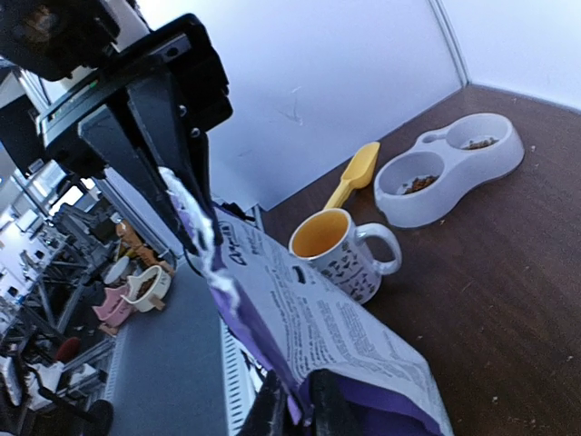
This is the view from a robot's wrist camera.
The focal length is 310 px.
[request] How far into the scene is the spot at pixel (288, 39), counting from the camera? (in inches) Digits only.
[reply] 25.7
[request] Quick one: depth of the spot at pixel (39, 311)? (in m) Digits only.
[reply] 2.686
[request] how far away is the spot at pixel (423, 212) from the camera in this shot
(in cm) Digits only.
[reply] 45.1
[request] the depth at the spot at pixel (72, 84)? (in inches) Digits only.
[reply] 4.7
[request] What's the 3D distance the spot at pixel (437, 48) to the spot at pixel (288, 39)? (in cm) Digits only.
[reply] 43.3
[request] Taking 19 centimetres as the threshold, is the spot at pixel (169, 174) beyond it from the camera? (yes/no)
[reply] No
